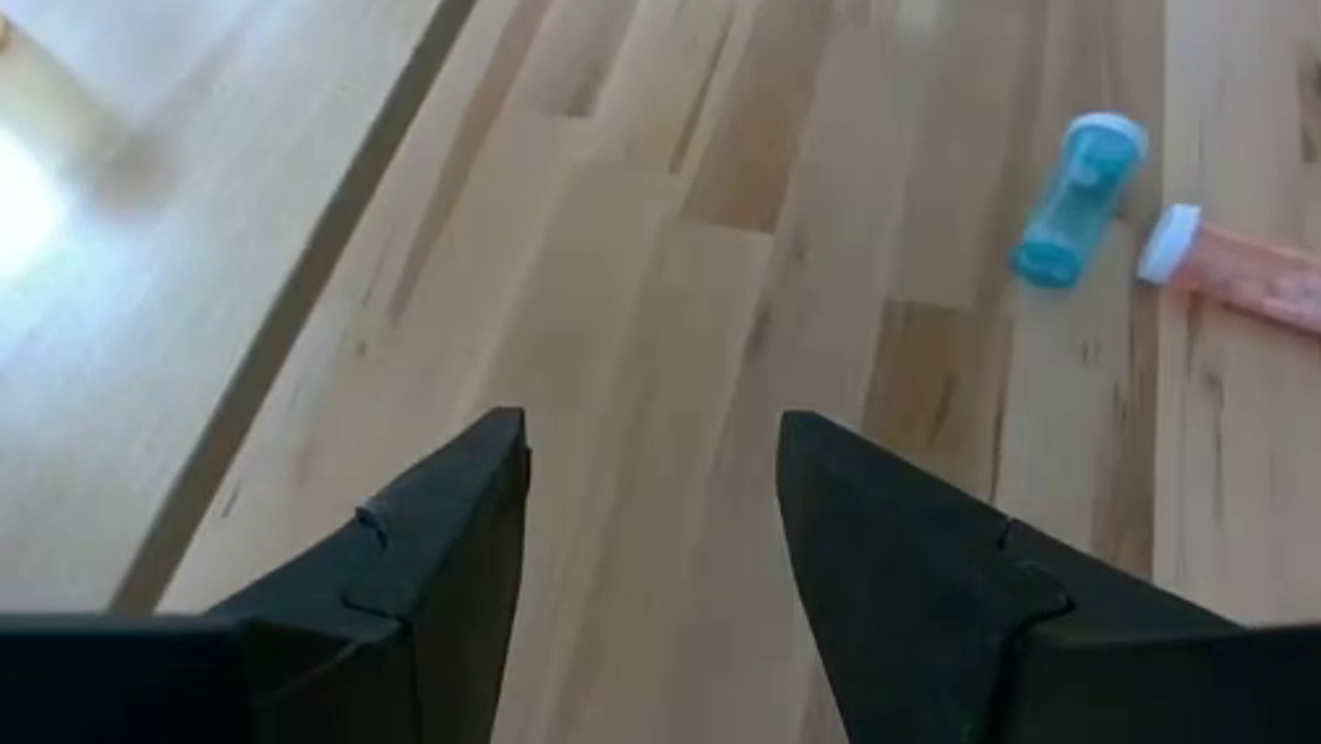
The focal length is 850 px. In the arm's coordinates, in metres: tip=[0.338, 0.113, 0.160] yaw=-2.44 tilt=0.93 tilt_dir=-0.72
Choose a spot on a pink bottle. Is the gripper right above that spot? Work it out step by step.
Pink bottle: at (1277, 283)
Spot straight below the gripper: (735, 674)
Error right in the picture: about 0.184 m
Error up in the picture: about 0.109 m
Picture right, in the arm's axes = (cos(yaw), sin(yaw)) = (cos(-2.44), sin(-2.44)) = (-0.764, -0.645)
Picture up, in the arm's axes = (-sin(yaw), cos(yaw)) = (0.645, -0.764)
Move = error right * picture right + error up * picture up = 0.184 * (-0.764, -0.645) + 0.109 * (0.645, -0.764) = (-0.070, -0.202) m
New position = tip + move = (0.338, 0.113) + (-0.070, -0.202) = (0.268, -0.089) m
Distance to move = sqrt((-0.070)^2 + (-0.202)^2) = 0.214 m
Lined up (within 0.02 m)? 0.214 >= 0.02, so no
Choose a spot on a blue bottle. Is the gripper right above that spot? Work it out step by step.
Blue bottle: at (1103, 150)
Spot straight below the gripper: (735, 674)
Error right in the picture: about 0.144 m
Error up in the picture: about 0.163 m
Picture right, in the arm's axes = (cos(yaw), sin(yaw)) = (cos(-2.44), sin(-2.44)) = (-0.764, -0.645)
Picture up, in the arm's axes = (-sin(yaw), cos(yaw)) = (0.645, -0.764)
Move = error right * picture right + error up * picture up = 0.144 * (-0.764, -0.645) + 0.163 * (0.645, -0.764) = (-0.005, -0.217) m
New position = tip + move = (0.338, 0.113) + (-0.005, -0.217) = (0.333, -0.104) m
Distance to move = sqrt((-0.005)^2 + (-0.217)^2) = 0.217 m
Lined up (within 0.02 m)? 0.217 >= 0.02, so no
